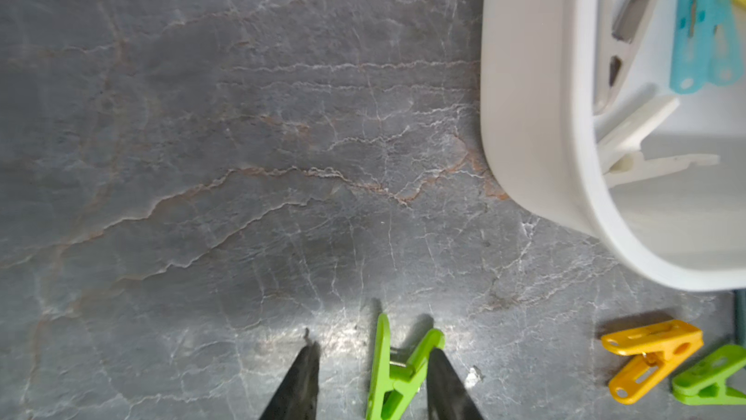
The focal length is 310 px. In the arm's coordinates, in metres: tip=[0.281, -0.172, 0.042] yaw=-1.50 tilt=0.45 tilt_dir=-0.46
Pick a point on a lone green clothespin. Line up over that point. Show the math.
Lone green clothespin: pixel (392, 373)
Going straight down, the gripper lands at: (349, 304)
Error right in the picture ≈ 0.017 m
Error up in the picture ≈ -0.027 m
Picture right, in the arm's axes = (cos(yaw), sin(yaw)) = (cos(-1.50), sin(-1.50)) = (0.071, -0.997)
Picture up, in the arm's axes = (-sin(yaw), cos(yaw)) = (0.997, 0.071)
Move = error right · picture right + error up · picture up = 0.017 · (0.071, -0.997) + (-0.027) · (0.997, 0.071) = (-0.026, -0.019) m
Target = tip + move = (0.281, -0.172) + (-0.026, -0.019) = (0.255, -0.191) m
Length of the move = √((-0.026)² + (-0.019)²) = 0.032 m
Lined up before moving (within 0.02 m)? 0.032 ≥ 0.02, so no
